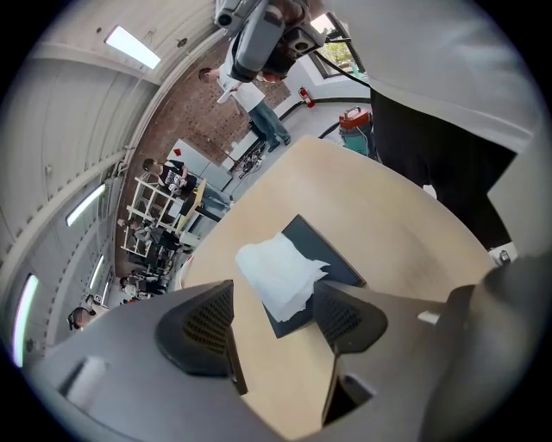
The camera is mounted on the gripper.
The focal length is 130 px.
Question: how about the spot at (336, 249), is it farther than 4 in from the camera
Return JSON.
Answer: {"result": true}

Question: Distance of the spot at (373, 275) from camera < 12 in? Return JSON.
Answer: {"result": true}

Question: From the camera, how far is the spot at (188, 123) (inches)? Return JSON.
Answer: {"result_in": 88.7}

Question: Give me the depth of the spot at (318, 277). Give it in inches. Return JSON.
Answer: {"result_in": 4.7}

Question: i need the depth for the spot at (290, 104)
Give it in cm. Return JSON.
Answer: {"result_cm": 253.7}

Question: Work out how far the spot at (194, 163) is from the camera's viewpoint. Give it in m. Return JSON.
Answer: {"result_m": 2.436}

